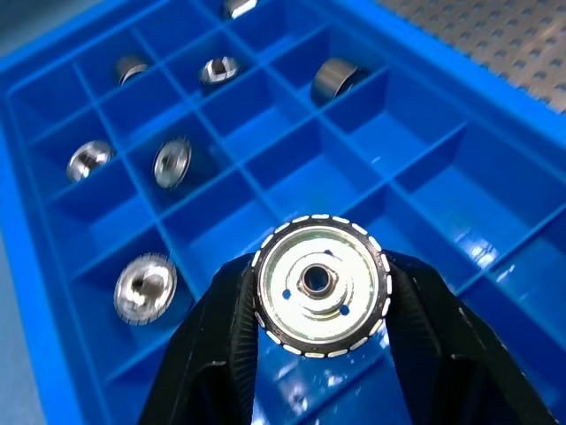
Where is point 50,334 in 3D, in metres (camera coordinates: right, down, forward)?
(-0.088, 0.045, 0.130)

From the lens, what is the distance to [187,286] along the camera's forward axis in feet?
0.57

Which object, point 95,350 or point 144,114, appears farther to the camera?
point 144,114

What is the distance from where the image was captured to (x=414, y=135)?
205mm

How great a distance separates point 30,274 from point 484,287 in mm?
188

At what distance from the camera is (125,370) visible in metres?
0.14

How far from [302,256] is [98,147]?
0.18 m

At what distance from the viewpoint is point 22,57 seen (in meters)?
0.22

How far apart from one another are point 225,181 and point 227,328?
12.2cm

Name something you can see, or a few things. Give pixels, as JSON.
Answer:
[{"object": "shiny ring-like roller", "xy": [320, 287]}]

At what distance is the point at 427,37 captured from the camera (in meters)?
0.17

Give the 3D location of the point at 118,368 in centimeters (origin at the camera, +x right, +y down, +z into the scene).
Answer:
(-6.6, 6.2, 13.7)

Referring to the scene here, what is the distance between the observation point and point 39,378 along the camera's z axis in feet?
0.41

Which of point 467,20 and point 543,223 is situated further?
point 467,20

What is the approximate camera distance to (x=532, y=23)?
23.1 centimetres

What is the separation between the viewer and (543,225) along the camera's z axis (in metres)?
0.14

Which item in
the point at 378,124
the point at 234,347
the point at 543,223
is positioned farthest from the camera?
the point at 378,124

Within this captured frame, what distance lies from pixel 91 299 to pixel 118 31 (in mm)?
182
